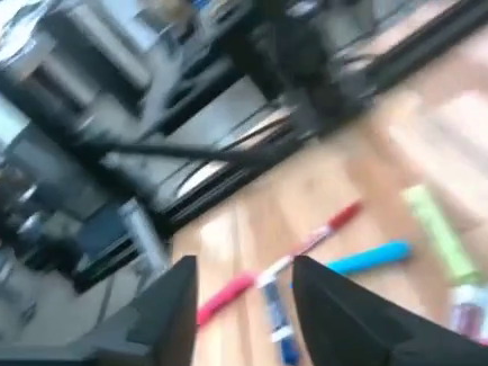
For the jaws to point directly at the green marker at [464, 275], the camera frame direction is down.
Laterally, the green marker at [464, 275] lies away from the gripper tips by 19.4 cm right.
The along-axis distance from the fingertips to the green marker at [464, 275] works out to 15.9 cm.
